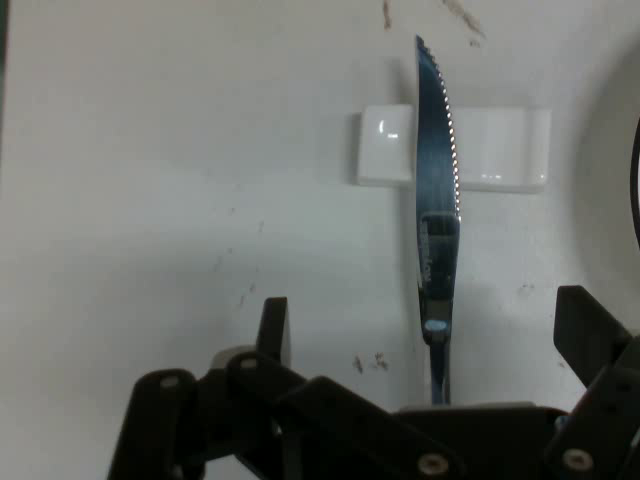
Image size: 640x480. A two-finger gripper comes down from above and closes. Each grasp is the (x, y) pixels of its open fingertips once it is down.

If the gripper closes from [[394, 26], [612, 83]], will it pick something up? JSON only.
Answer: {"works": false, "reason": "slips"}

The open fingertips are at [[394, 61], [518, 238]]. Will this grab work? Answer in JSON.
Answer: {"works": false, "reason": "slips"}

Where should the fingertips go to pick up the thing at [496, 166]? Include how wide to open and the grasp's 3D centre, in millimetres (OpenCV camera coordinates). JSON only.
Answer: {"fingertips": [[327, 163], [495, 238]], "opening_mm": 76, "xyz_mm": [36, -16, 250]}

